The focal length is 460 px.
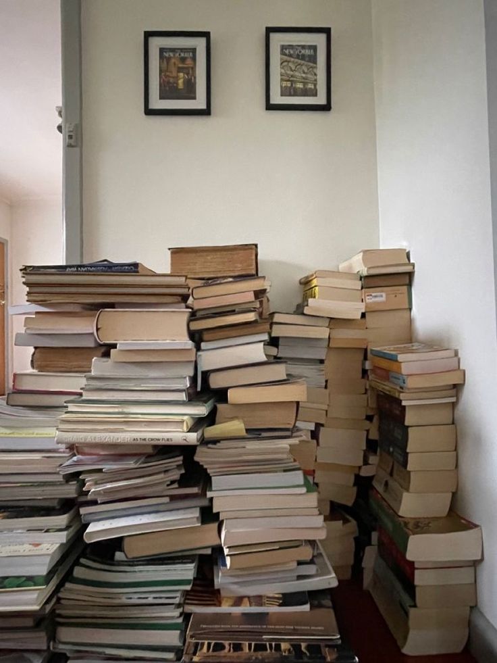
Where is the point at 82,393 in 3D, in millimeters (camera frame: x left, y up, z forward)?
(366, -135, 1003)

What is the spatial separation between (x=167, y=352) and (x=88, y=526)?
16.9 inches

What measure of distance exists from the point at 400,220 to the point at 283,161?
1.52 ft

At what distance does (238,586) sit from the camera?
3.13 feet

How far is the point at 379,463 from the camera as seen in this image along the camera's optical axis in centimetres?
133

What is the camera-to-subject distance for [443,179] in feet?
3.73

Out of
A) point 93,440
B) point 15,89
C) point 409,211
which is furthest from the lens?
point 15,89

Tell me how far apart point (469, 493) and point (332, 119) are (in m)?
1.26

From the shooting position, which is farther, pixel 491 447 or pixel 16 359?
pixel 16 359

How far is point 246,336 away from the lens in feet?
3.44

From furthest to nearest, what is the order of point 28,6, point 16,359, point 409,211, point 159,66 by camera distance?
1. point 16,359
2. point 28,6
3. point 159,66
4. point 409,211

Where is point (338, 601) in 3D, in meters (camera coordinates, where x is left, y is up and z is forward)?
(-0.24, -0.72, 1.22)

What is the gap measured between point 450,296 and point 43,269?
0.96m

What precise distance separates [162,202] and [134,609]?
120 cm

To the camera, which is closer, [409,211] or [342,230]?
[409,211]

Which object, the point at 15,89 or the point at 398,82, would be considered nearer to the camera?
the point at 398,82

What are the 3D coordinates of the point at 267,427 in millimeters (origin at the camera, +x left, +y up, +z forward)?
(-44, -217, 1033)

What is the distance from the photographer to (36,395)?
1046mm

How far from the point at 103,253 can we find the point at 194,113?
574mm

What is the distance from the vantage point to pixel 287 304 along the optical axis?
5.22 feet

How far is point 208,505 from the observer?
102 cm

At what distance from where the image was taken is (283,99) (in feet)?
5.20

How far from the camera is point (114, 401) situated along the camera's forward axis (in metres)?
0.96
